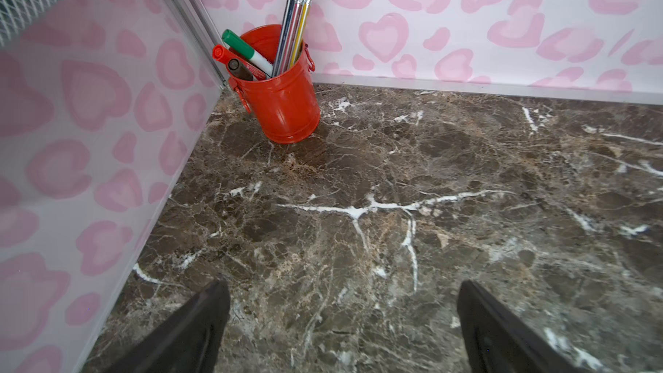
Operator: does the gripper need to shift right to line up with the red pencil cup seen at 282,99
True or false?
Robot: False.
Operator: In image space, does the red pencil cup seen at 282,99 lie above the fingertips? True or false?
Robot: True.
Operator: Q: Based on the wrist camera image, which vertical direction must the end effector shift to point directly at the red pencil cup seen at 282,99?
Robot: Up.
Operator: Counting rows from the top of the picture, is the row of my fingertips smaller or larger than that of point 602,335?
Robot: Smaller.
